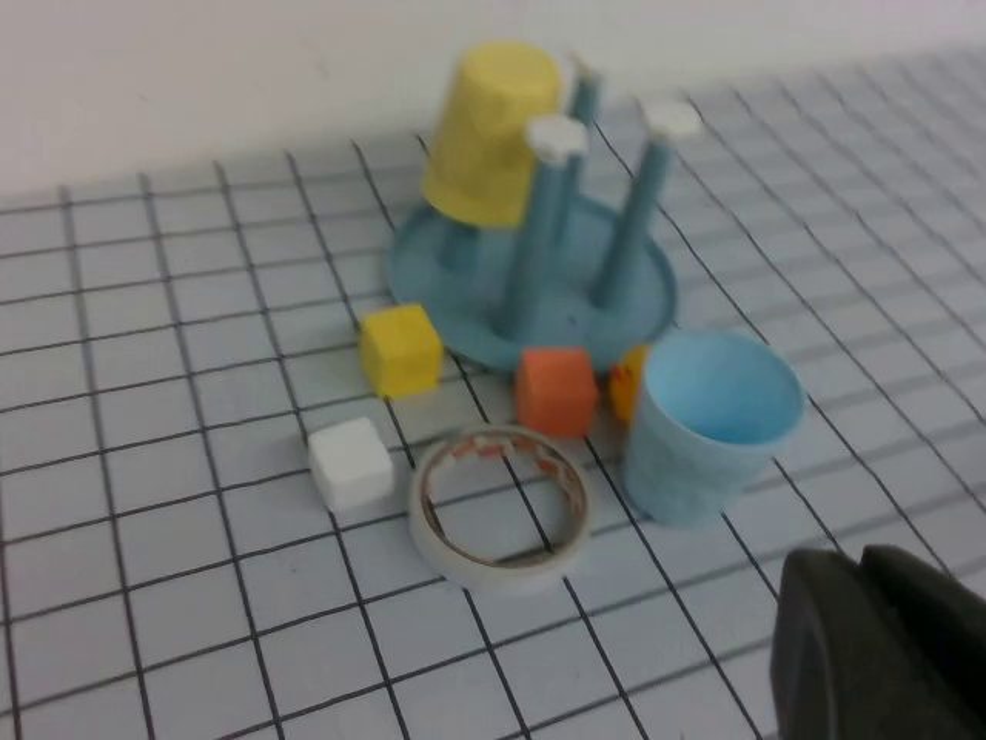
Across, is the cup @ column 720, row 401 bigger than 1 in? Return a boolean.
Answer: true
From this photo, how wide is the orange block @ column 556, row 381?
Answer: 1.8 in
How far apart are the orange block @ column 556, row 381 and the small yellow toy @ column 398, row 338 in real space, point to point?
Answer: 3.5 in
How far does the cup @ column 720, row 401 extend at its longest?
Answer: 3.9 in
